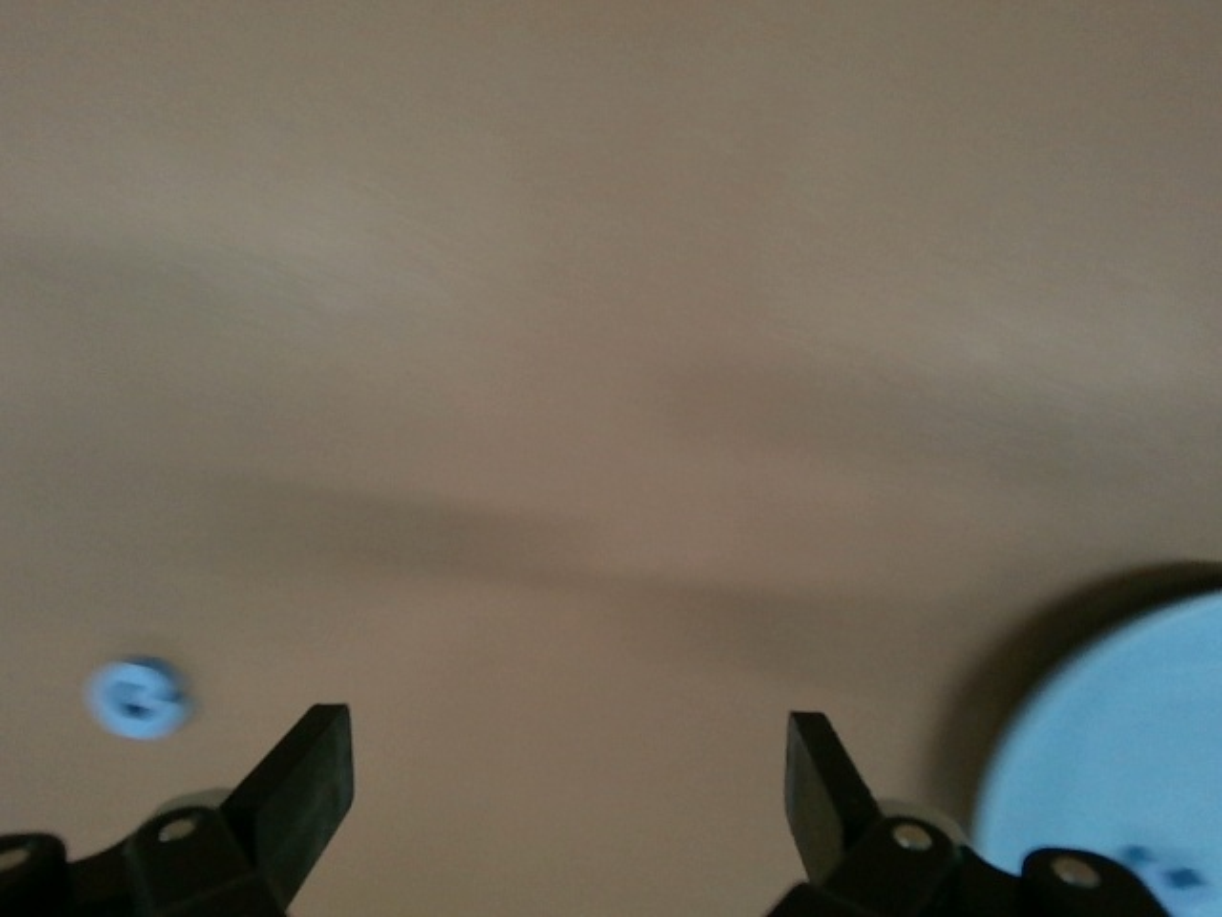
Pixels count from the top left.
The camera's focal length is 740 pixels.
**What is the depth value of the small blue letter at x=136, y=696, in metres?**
From the viewpoint of this photo, the small blue letter at x=136, y=696 is 0.293 m away.

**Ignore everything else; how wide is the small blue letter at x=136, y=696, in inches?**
For the small blue letter at x=136, y=696, the width is 1.7 in.

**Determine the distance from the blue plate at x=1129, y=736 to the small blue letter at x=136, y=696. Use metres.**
The small blue letter at x=136, y=696 lies at a distance from the blue plate at x=1129, y=736 of about 0.390 m.

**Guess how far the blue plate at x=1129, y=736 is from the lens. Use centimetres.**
Seen from the camera, the blue plate at x=1129, y=736 lies at a depth of 28.3 cm.

